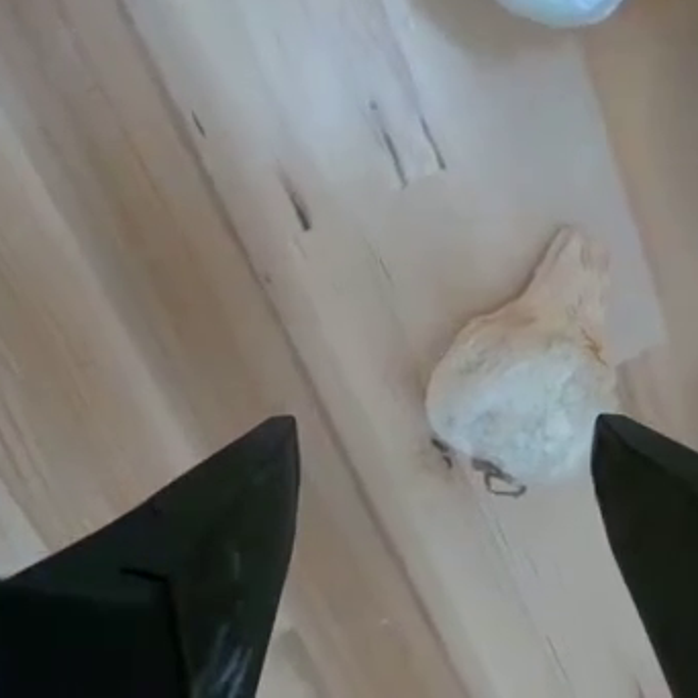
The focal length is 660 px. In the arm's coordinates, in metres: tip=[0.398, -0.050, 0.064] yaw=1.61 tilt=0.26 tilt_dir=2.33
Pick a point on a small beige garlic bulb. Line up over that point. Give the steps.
Small beige garlic bulb: pixel (521, 396)
Where the gripper would land: (380, 360)
Error right in the picture: about 0.024 m
Error up in the picture: about -0.001 m
Picture right, in the arm's axes = (cos(yaw), sin(yaw)) = (cos(1.61), sin(1.61)) = (-0.039, 0.999)
Picture up, in the arm's axes = (-sin(yaw), cos(yaw)) = (-0.999, -0.039)
Move = error right * picture right + error up * picture up = 0.024 * (-0.039, 0.999) + (-0.001) * (-0.999, -0.039) = (0.000, 0.024) m
Target = tip + move = (0.398, -0.050) + (0.000, 0.024) = (0.398, -0.026) m
Length of the move = sqrt(0.000^2 + 0.024^2) = 0.024 m
Lined up before the move (within 0.02 m)? 0.024 >= 0.02, so no
